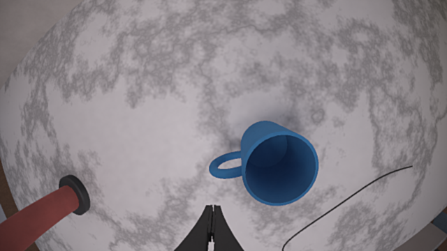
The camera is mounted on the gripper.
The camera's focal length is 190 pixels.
Next, the distance between point 264,38 and the mug near 272,163. [cm]
Somewhere around 18.0 cm.

How far back from the lens is the mug near 272,163 (cm)?
It's roughly 25.9 cm from the lens.

What depth would a depth sensor at the camera report for point 230,97 (cm)?
25.7 cm.

Give the depth of point 333,183 relative to the camera. [cm]
Close to 25.8 cm.

Please report the distance between the lens and point 163,80. [cm]
Depth: 26.2 cm.

